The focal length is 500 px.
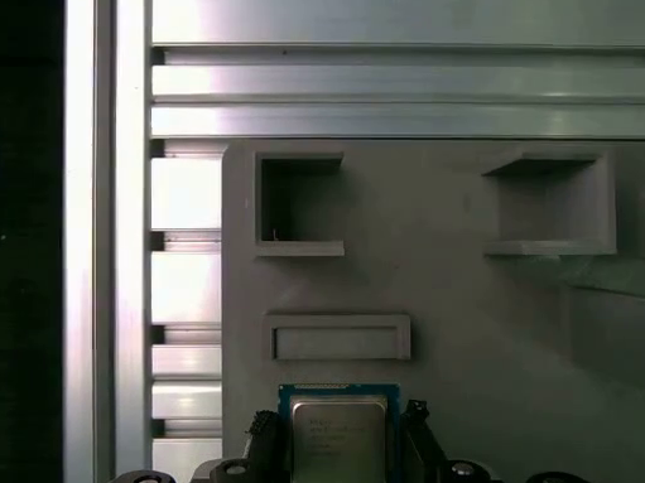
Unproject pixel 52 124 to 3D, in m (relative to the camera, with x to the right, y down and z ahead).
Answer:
(-0.585, -0.254, 1.057)

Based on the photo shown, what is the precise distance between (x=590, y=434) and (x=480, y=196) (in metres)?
0.111

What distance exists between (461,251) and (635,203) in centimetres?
7.8

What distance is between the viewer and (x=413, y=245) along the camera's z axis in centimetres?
21.0

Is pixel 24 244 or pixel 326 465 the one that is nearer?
pixel 326 465

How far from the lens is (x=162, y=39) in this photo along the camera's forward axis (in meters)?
0.213

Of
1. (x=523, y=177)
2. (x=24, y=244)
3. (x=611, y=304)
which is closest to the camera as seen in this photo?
(x=611, y=304)

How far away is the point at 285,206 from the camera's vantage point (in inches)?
8.20

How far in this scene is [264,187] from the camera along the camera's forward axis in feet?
0.585

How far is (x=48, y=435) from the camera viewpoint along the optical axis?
3.452 feet

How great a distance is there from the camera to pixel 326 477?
152 millimetres

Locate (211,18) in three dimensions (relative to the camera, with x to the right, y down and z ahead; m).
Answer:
(-0.048, -0.097, 0.213)

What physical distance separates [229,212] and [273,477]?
0.387 ft

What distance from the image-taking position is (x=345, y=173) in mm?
209

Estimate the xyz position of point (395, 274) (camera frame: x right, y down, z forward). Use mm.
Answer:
(30, 14, 210)

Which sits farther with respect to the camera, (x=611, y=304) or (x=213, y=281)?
(x=213, y=281)

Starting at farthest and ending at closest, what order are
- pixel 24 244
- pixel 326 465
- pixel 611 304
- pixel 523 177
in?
pixel 24 244 → pixel 523 177 → pixel 611 304 → pixel 326 465

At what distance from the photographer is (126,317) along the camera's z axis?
8.38 inches

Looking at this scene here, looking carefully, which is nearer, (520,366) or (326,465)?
(326,465)

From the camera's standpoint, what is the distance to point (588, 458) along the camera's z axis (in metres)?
0.213

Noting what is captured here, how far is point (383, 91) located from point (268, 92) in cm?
5.0

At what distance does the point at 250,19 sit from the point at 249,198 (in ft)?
0.307

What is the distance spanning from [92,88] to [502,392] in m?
0.217
